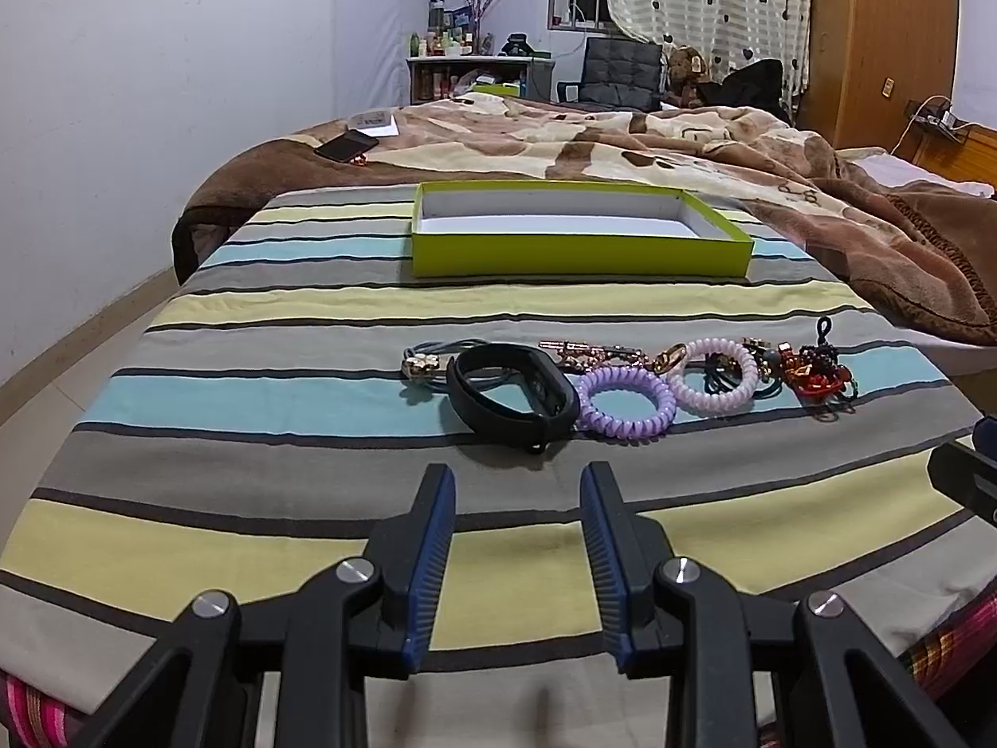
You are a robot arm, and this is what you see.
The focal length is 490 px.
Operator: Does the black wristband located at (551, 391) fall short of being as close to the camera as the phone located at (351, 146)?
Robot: no
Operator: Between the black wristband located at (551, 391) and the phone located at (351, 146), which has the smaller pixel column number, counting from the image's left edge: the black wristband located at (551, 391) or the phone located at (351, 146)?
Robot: the phone
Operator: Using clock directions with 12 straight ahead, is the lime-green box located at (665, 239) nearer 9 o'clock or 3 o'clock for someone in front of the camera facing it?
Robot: 9 o'clock
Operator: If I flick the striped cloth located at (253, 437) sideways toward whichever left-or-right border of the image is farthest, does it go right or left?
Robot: right
